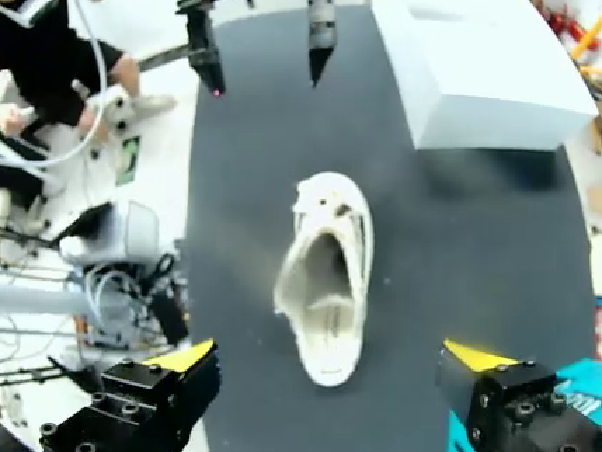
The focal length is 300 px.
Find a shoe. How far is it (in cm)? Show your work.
Pixel: (320, 294)
Edges: (311, 378), (335, 173)
Size in pixels = √((335 − 311)² + (378 − 173)²) = 206 px
True size ≈ 25.8 cm
Distance = focal length × true size / size in pixels = 300 × 25.8 / 206 = 37.6 cm
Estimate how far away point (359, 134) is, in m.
0.434
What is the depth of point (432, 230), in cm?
40.5
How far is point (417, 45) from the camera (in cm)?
31.8
